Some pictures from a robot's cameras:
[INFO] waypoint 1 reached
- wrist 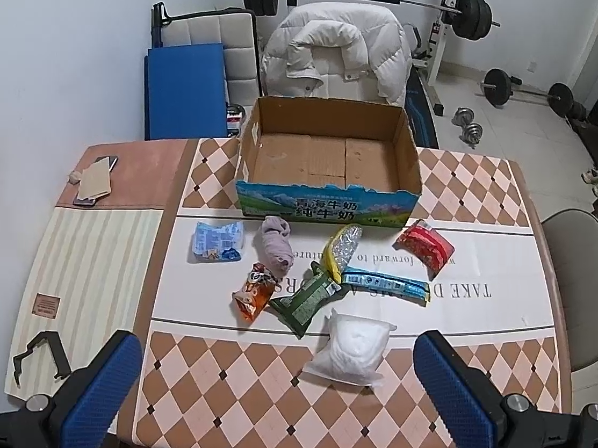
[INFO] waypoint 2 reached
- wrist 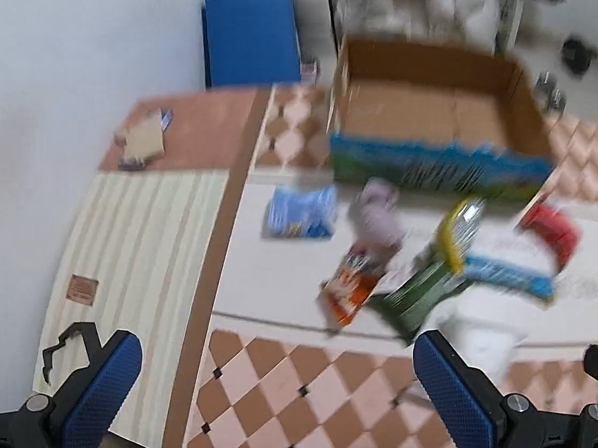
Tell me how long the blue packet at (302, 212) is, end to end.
Approximately 11.1 cm.
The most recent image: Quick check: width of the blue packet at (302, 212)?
Approximately 7.8 cm.
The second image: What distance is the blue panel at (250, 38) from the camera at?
Approximately 96.6 cm.
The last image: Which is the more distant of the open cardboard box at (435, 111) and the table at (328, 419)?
The open cardboard box.
